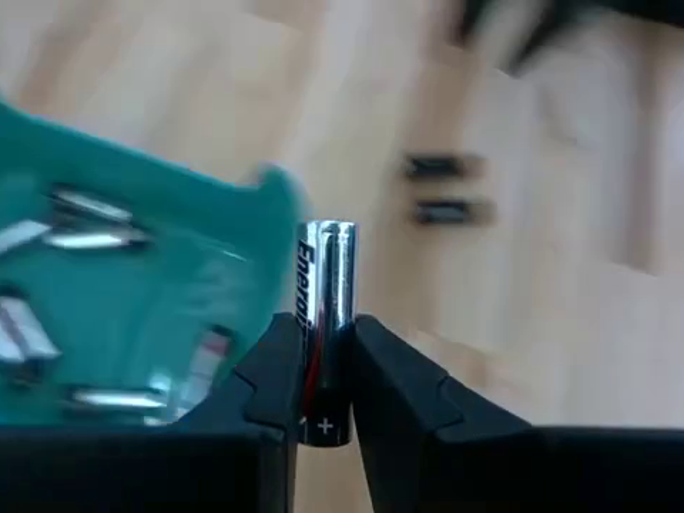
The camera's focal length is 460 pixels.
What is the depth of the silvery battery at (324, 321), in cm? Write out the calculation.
Physical size ~ 4.6 cm
Endpoints: (320, 446), (328, 220)
Apparent size = sqrt((328 - 320)**2 + (446 - 220)**2) = 226 px
Distance = focal length * physical size / apparent size = 460 * 4.6 / 226 = 9.4 cm
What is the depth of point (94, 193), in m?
0.259
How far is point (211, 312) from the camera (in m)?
0.247
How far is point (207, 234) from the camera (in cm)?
25.9
